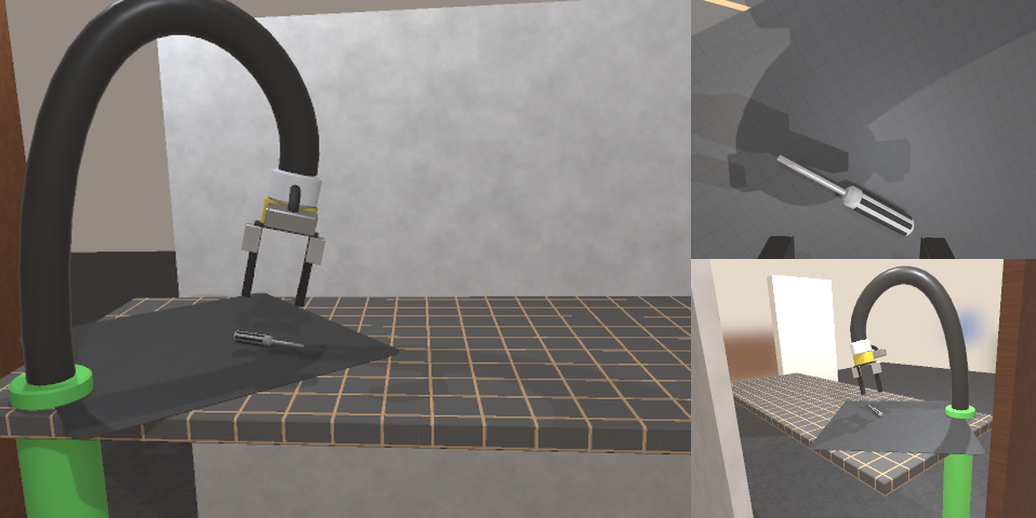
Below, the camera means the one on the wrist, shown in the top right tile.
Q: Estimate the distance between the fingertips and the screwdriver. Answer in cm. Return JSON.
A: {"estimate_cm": 5.3}
